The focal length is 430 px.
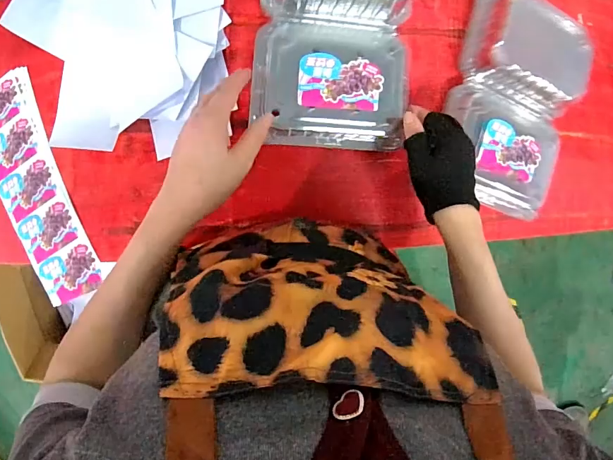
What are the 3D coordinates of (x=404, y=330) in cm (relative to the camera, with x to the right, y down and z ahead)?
(5.8, 6.1, 25.2)

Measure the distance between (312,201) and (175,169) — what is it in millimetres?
220

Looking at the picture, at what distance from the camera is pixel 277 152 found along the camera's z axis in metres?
0.548

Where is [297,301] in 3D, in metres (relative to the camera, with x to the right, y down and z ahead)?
(-0.005, 0.044, 0.264)

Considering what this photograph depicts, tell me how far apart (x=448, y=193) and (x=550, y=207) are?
284 mm

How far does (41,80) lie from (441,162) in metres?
0.525

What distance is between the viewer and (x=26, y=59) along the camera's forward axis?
0.477 meters

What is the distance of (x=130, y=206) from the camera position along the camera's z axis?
0.522 meters

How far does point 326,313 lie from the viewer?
0.257 metres

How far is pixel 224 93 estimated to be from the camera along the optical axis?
0.397 metres

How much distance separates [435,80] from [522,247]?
4.612 feet

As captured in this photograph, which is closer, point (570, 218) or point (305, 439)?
point (305, 439)

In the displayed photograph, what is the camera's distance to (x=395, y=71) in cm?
45.9

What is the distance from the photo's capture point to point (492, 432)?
0.204 metres

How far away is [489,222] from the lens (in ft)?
1.950

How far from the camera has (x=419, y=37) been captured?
537 millimetres

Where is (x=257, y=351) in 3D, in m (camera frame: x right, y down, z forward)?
(-0.027, 0.067, 0.233)

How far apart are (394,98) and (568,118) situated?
0.336m

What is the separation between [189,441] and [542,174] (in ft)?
1.792
